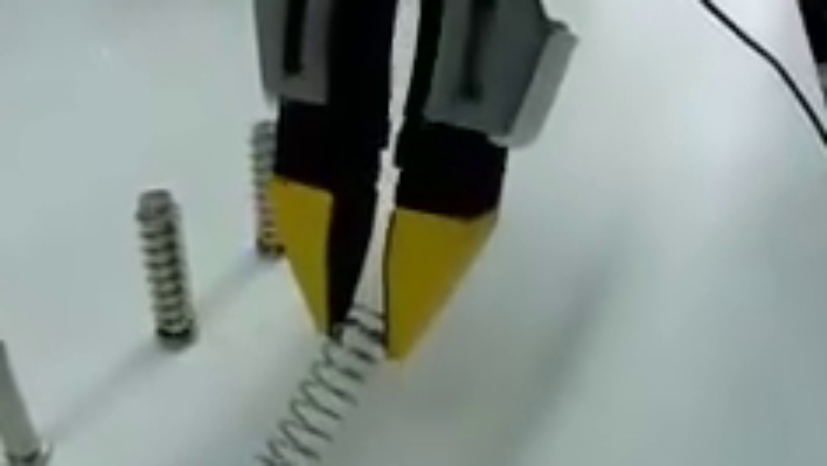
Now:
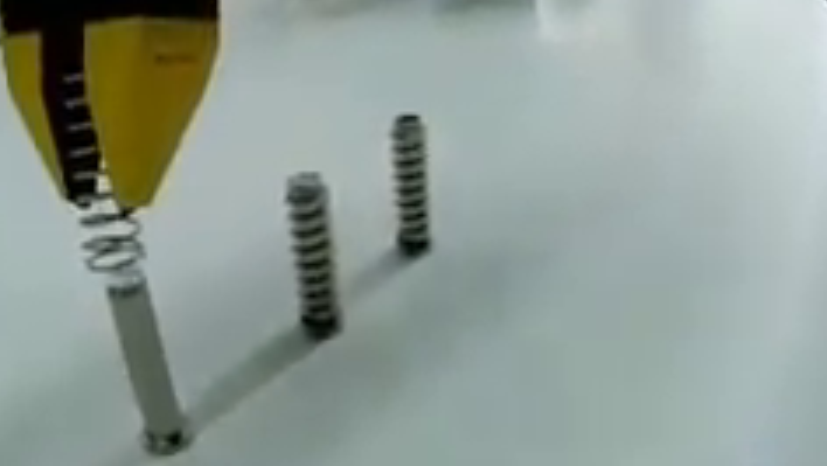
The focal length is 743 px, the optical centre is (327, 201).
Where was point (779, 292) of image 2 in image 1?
[641, 304]
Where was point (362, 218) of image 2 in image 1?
[221, 222]
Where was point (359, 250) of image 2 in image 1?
[217, 256]
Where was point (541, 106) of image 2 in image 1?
hidden
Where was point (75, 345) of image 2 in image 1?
out of view
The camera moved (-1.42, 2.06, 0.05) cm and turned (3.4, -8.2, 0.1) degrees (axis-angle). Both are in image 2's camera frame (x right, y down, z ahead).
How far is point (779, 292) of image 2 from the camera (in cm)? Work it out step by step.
Same point in image 1: (641, 304)
Lens distortion: too large to triangulate
Estimated depth ≈ 24.8 cm
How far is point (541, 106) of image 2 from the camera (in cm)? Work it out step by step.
Same point in image 1: hidden, so can't triangulate
Estimated depth ≈ 48.0 cm
